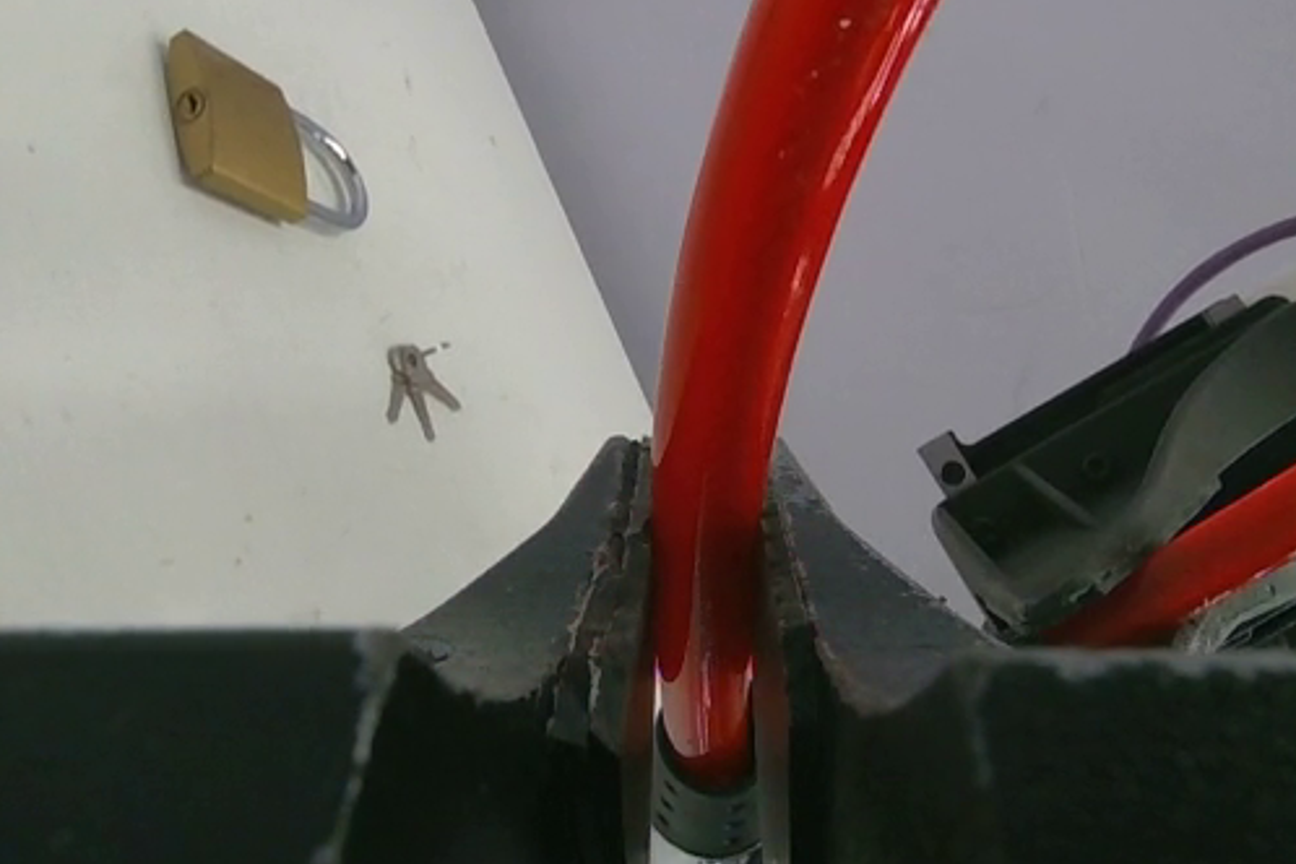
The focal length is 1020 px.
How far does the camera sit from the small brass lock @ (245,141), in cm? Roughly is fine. 39 cm
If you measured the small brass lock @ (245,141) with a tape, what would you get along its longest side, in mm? 97 mm
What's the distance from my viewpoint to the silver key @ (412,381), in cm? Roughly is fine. 45 cm
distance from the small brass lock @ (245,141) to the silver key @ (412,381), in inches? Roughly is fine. 5 in
